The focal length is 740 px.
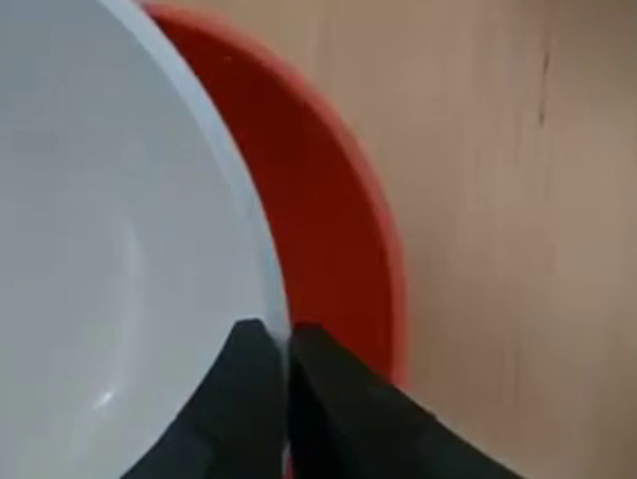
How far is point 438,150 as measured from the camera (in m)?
0.23

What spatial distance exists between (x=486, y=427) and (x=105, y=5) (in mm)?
168

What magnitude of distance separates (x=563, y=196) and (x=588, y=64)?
0.04 metres

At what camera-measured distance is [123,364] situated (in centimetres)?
13.5

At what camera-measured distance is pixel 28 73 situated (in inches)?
4.59

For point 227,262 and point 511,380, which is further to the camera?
point 511,380

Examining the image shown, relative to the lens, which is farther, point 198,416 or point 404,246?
point 404,246

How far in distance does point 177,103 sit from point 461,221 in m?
0.14

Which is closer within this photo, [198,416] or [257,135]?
[198,416]

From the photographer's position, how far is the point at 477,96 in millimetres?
229

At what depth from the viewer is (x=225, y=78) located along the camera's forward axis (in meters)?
0.18

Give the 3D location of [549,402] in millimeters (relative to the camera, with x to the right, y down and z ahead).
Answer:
(64, 46, 219)

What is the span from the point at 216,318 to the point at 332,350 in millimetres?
30

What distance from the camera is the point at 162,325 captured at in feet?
0.42

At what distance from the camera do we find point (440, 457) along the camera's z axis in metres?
0.07

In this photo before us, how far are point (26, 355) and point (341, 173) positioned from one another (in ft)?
0.30

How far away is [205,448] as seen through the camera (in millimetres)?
67

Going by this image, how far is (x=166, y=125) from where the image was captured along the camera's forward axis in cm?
11.0

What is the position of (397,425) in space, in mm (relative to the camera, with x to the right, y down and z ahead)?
(8, 19, 75)

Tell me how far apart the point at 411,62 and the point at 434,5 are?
0.062ft

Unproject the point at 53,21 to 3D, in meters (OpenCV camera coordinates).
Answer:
(-0.041, -0.034, 0.107)

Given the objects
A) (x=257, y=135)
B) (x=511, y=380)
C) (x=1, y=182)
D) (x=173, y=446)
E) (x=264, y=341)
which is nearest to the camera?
(x=173, y=446)

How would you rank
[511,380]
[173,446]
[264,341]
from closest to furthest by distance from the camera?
[173,446] < [264,341] < [511,380]
